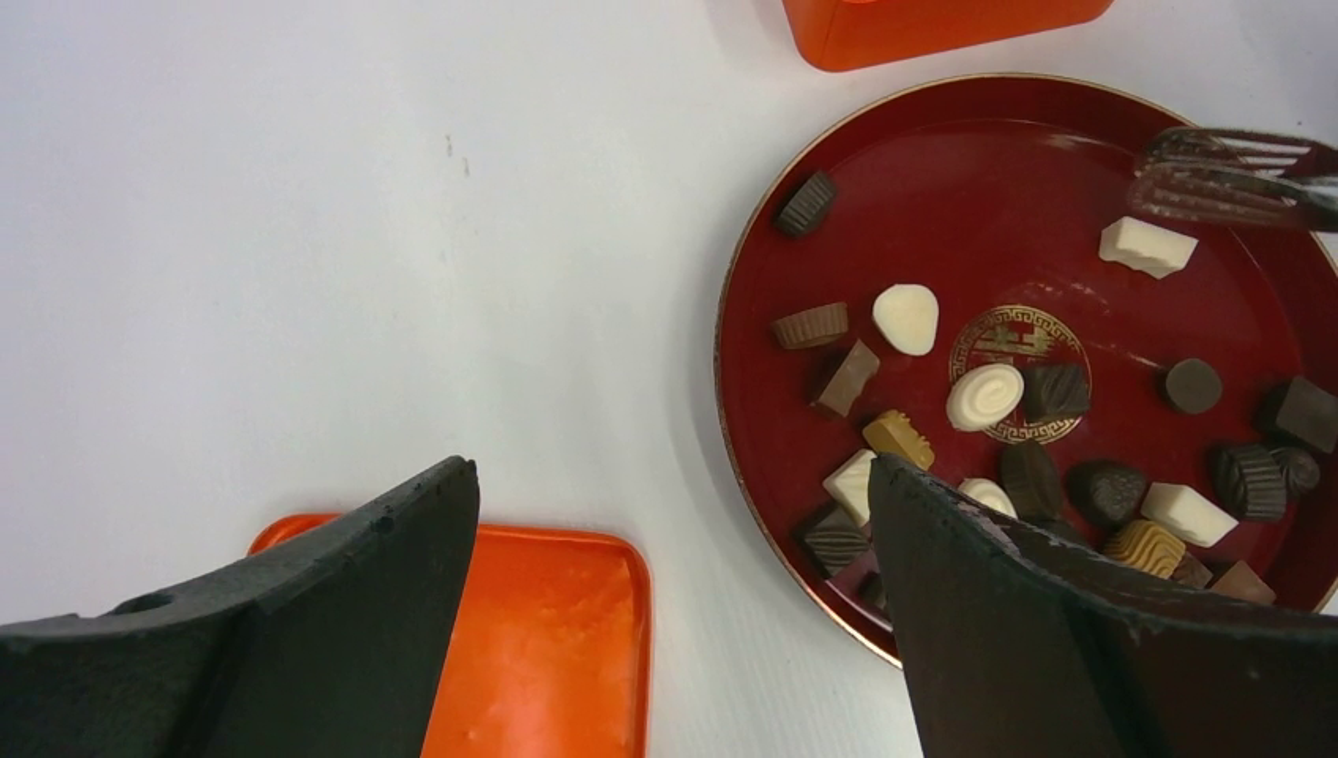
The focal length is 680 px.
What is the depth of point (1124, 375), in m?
0.33
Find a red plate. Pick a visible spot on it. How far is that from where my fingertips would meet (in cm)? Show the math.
Where the fingertips would meet: at (671, 466), depth: about 14.9 cm
Red plate: at (977, 166), depth: about 35.6 cm
Ahead = object depth - fingertip depth = 35.6 - 14.9 = 20.7 cm
Right of the fingertips: about 15.8 cm
Down from the fingertips: about -13.1 cm
Straight-line distance = sqrt(ahead^2 + right^2 + down^2) = sqrt(20.7^2 + 15.8^2 + (-13.1)^2) = 29.2 cm
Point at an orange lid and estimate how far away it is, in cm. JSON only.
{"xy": [545, 675], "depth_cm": 30.2}
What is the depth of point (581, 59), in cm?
37.4
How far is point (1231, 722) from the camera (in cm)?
5.5
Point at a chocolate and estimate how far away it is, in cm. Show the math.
Location: (1056, 395)
Opposite edges: (1024, 394), (1090, 391)
Size in the image = sqrt((1090 - 1024)^2 + (394 - 391)^2) = 66 px
Physical size: about 3.0 cm
Depth = focal length * physical size / size in the image = 680 * 3.0 / 66 = 30.9 cm
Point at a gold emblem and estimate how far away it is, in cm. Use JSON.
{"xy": [1015, 335], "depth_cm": 33.5}
